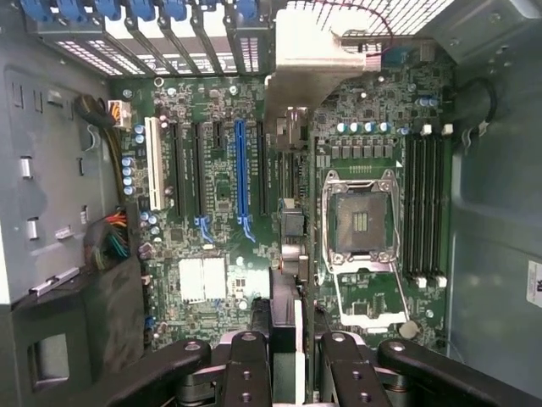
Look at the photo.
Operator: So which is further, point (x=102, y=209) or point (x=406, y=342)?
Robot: It's point (x=102, y=209).
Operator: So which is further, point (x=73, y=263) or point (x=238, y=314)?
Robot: It's point (x=238, y=314).
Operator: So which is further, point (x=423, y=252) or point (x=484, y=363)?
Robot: It's point (x=423, y=252).
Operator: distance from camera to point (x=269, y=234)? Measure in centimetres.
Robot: Maybe 33.0 cm.
